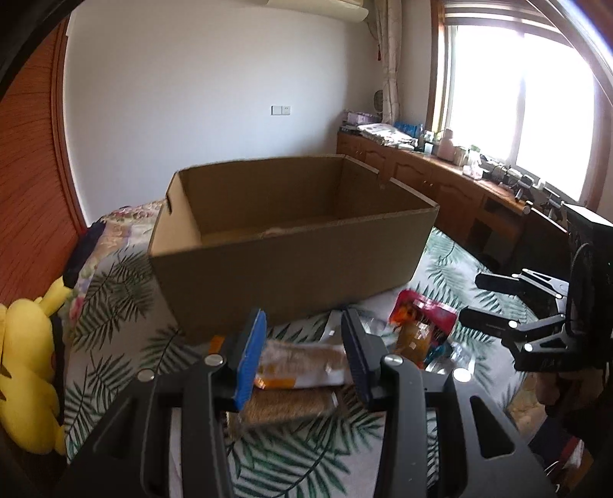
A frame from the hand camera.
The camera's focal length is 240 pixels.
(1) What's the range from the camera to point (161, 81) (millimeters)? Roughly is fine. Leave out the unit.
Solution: 1182
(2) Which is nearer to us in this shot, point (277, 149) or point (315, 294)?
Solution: point (315, 294)
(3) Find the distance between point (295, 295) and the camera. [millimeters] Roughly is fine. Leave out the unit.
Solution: 230
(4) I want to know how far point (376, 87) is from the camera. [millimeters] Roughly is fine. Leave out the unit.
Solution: 1916
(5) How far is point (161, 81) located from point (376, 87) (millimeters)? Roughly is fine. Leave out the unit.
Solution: 2028
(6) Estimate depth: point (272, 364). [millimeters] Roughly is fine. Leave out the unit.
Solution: 182
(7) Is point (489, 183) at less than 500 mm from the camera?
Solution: no
